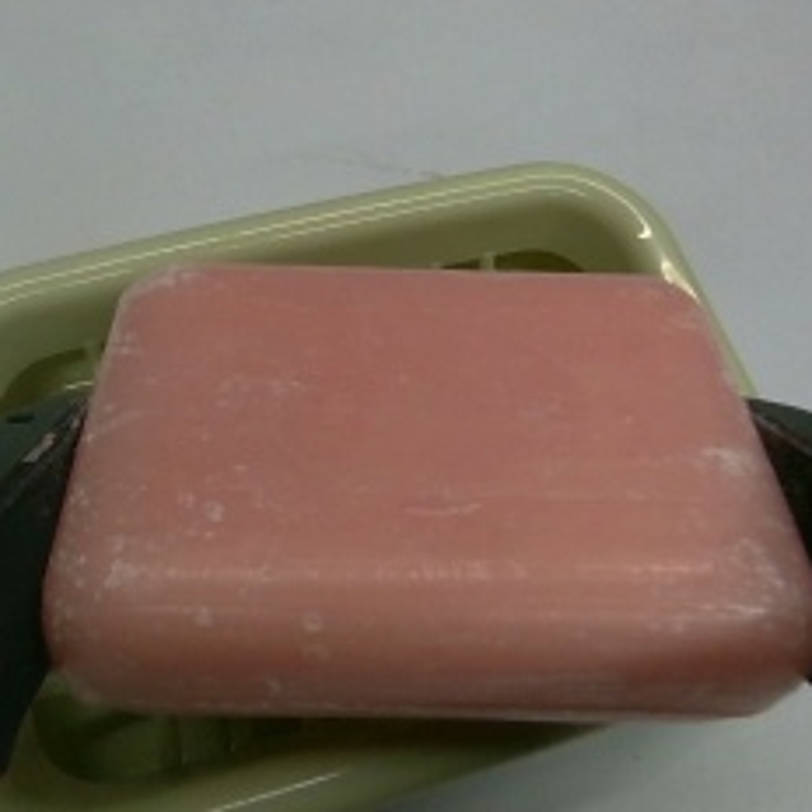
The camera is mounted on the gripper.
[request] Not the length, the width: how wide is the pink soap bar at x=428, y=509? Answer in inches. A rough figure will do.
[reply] 2
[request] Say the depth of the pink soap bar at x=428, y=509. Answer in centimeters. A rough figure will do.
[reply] 7
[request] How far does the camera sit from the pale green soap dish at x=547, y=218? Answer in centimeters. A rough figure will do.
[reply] 13
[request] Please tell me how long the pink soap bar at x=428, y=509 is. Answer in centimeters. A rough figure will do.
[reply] 7
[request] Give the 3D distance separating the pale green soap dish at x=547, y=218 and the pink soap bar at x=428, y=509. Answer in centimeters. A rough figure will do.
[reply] 7
